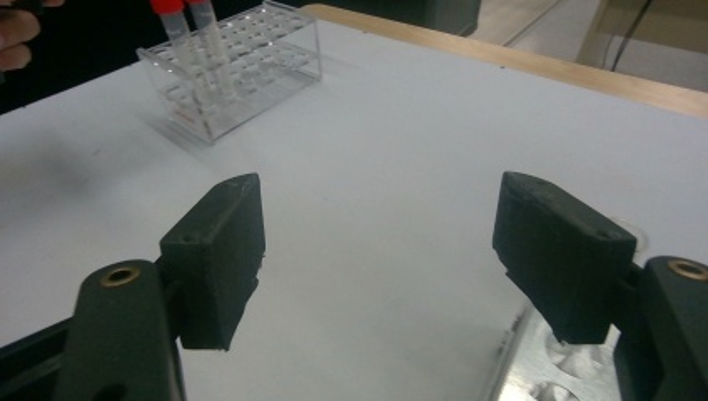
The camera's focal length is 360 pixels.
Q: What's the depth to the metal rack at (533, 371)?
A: About 0.124 m
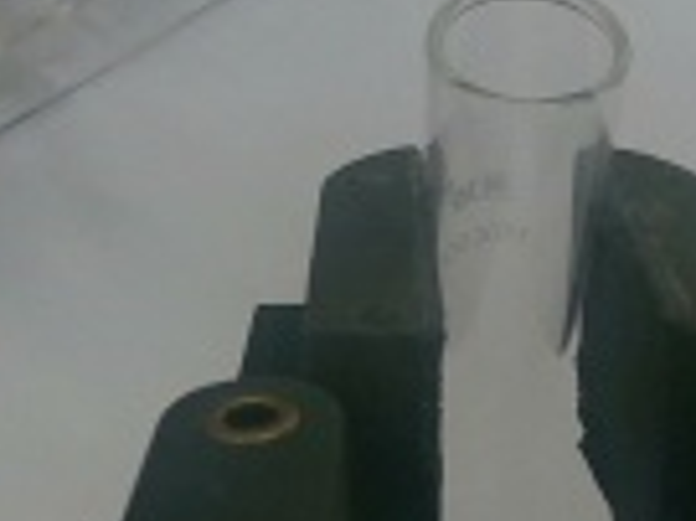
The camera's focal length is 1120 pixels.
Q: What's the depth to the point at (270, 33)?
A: About 0.358 m
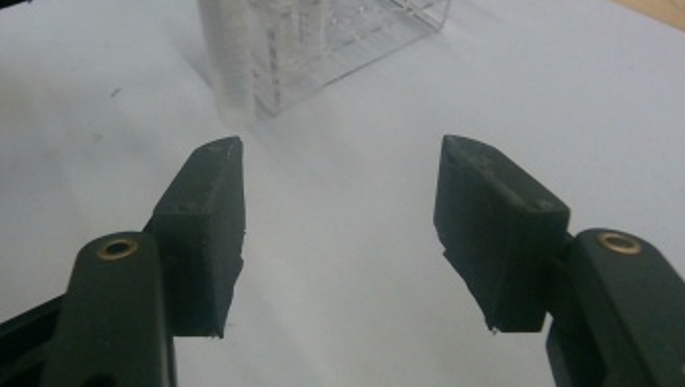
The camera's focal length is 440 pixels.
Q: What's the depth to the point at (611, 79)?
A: About 0.312 m
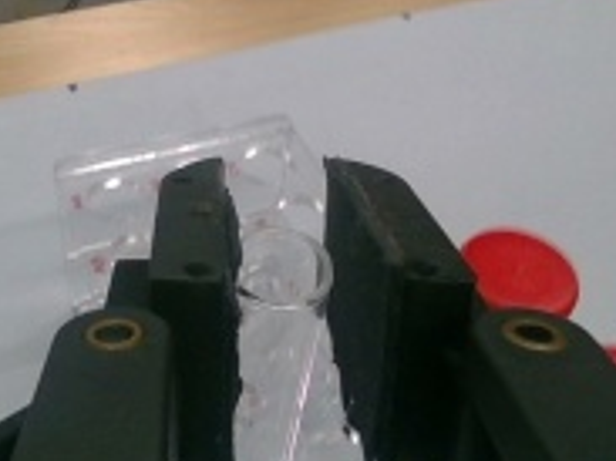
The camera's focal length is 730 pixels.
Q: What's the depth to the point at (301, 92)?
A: About 0.373 m
